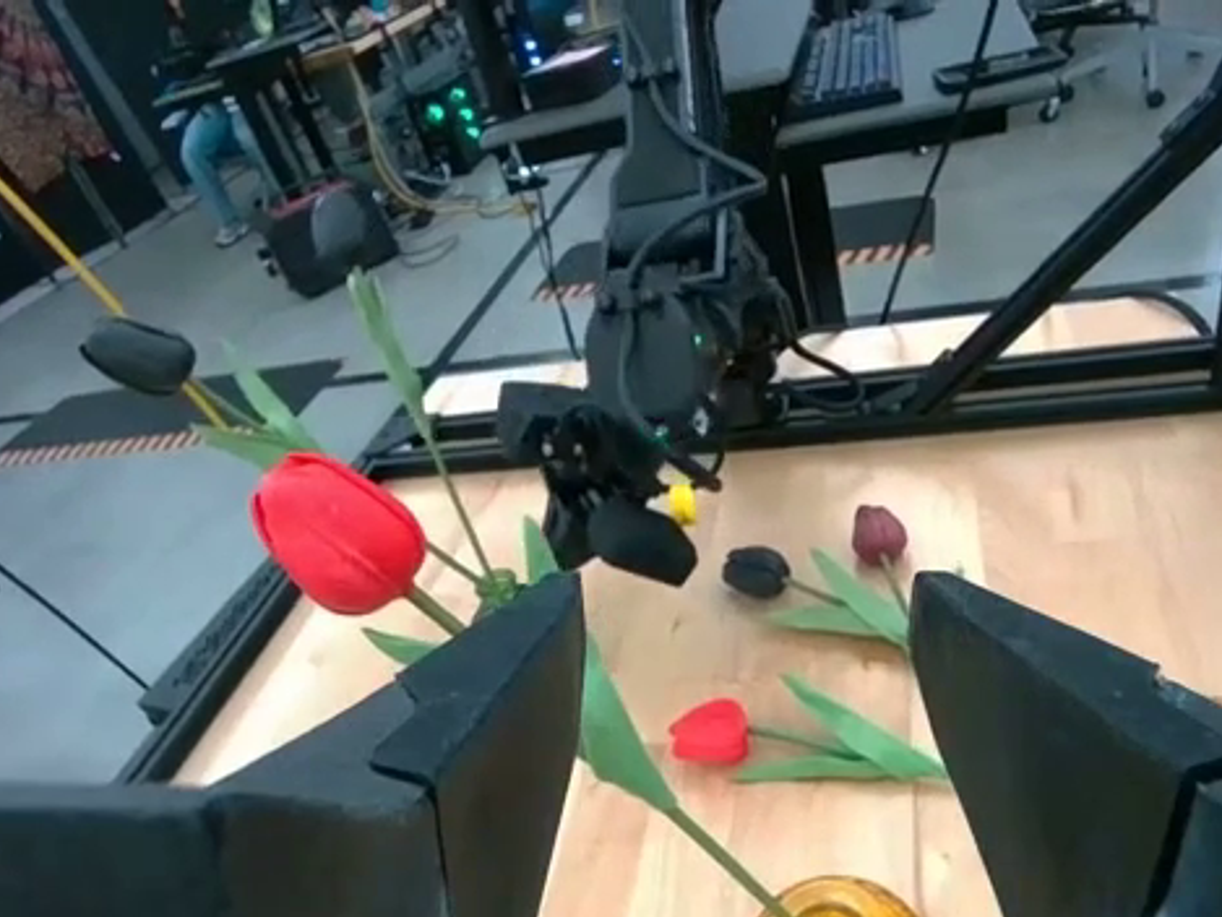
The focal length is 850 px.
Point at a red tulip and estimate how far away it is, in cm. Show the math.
Location: (342, 535)
Edge pixels: (274, 468), (401, 595)
Size in the image = sqrt((401 - 274)^2 + (595 - 468)^2) = 180 px
Physical size ≈ 4.6 cm
Distance = focal length * physical size / size in the image = 850 * 4.6 / 180 = 21.7 cm
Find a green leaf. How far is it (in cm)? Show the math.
Location: (863, 738)
Edge pixels: (798, 698), (930, 777)
Size in the image = sqrt((930 - 798)^2 + (777 - 698)^2) = 154 px
Physical size ≈ 8.1 cm
Distance = focal length * physical size / size in the image = 850 * 8.1 / 154 = 44.7 cm
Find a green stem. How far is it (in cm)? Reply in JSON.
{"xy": [678, 816], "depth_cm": 26.6}
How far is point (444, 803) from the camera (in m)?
0.061
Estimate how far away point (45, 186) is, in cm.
485.6
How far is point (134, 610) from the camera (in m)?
2.309
